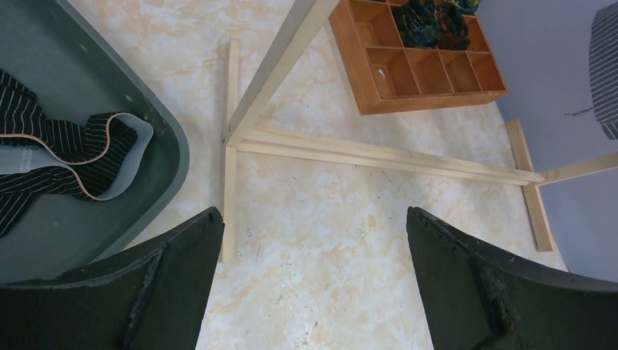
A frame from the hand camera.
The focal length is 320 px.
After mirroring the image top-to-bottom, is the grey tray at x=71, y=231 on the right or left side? Left.
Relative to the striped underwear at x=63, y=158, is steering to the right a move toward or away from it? Away from.
